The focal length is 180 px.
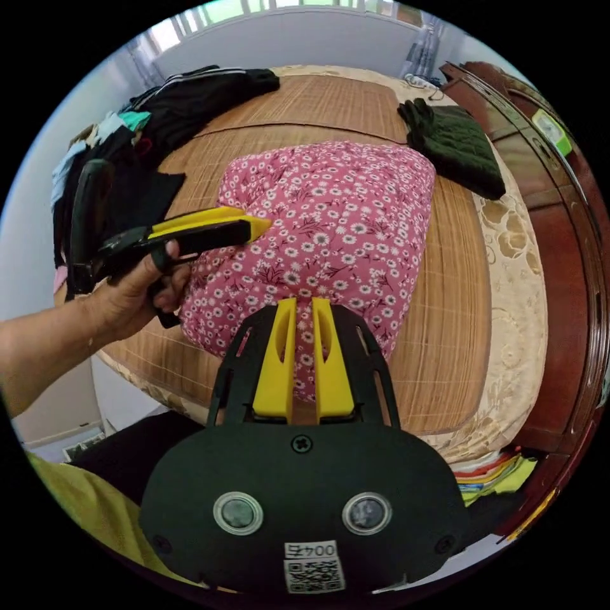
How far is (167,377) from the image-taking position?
0.269 m

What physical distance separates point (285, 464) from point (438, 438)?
0.366m

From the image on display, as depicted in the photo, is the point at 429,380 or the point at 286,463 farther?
the point at 429,380

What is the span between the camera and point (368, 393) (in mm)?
66

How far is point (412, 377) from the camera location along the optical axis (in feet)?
0.816

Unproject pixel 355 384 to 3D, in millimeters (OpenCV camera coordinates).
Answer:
(21, 31, 70)

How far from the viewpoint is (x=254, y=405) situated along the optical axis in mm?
62

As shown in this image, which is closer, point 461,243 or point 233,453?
point 233,453

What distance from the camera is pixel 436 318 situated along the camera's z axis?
25.4 cm

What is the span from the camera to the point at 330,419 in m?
0.061

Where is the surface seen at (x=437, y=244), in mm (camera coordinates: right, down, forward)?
(243, -120, 265)

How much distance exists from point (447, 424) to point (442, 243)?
341mm

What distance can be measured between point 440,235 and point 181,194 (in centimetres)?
56.3

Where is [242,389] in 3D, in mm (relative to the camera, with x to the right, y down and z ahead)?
(-27, 33, 67)

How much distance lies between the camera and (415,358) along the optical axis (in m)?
0.251

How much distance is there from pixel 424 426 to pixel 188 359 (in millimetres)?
436

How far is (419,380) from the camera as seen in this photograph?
0.246 meters

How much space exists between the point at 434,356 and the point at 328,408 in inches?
11.00

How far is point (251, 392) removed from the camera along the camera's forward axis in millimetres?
67

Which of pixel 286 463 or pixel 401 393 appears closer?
pixel 286 463

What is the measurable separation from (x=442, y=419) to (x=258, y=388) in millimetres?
355
